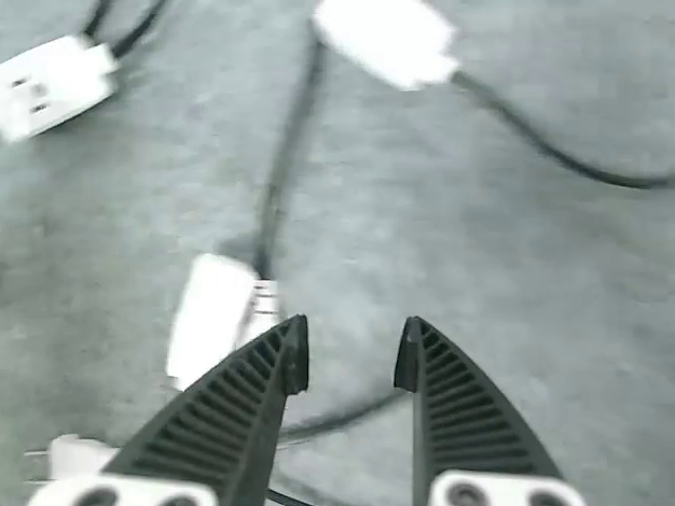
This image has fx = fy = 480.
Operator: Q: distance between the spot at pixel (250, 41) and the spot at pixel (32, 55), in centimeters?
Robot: 10.0
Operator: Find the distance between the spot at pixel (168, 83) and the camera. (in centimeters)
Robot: 23.7
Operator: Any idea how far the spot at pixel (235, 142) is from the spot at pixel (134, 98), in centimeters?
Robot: 5.5
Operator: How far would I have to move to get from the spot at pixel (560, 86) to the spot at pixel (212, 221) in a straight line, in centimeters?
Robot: 16.9
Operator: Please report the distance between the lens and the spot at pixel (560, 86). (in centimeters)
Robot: 21.6
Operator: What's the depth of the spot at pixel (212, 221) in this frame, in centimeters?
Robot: 22.9
